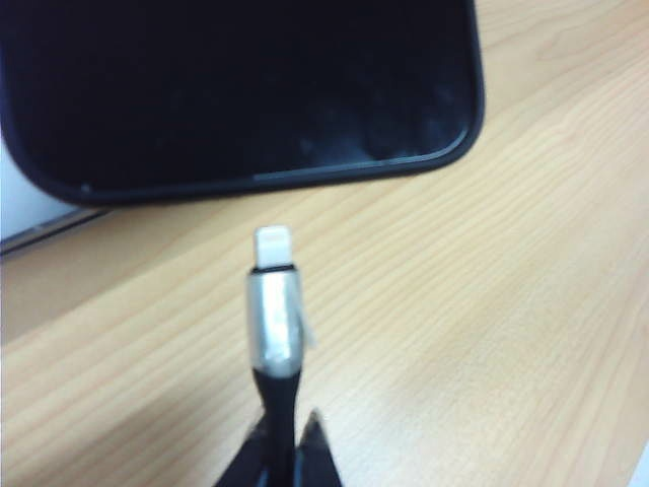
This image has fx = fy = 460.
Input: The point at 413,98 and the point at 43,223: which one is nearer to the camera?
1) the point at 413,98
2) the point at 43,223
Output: 1)
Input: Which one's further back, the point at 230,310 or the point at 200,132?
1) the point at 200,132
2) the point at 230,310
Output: 2)
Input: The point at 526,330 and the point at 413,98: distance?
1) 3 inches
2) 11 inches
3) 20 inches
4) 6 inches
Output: 4)
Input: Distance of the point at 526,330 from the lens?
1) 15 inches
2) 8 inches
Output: 2)
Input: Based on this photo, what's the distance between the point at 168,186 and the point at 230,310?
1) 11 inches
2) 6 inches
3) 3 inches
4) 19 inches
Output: 3)
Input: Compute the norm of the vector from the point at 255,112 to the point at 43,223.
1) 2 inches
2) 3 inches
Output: 2)
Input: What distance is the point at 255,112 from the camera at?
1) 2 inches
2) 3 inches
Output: 2)
